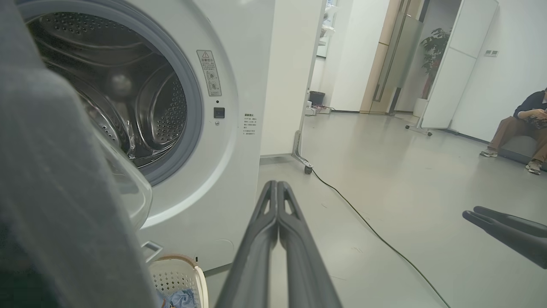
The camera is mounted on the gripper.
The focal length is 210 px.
1. The spot at pixel (453, 271) — depth in cm? Round it. Don't use digits.
seventy-two centimetres
2. How far from the camera would you say the spot at pixel (227, 185) is in cm? Round it. Don't use digits.
fifty centimetres
3. between the spot at pixel (457, 170) and the spot at pixel (329, 88) which is further from camera
the spot at pixel (329, 88)
4. Who is nearer to the camera, the spot at pixel (328, 117) or the spot at pixel (448, 165)?
the spot at pixel (448, 165)
5. Quick check: how far is the spot at pixel (451, 122) from the spot at pixel (448, 165) in cm? Round it. Don't use digits.
two hundred twenty-one centimetres
6. what depth is the spot at pixel (451, 122) at
Answer in cm. Round it. Don't use digits.
three hundred forty-one centimetres
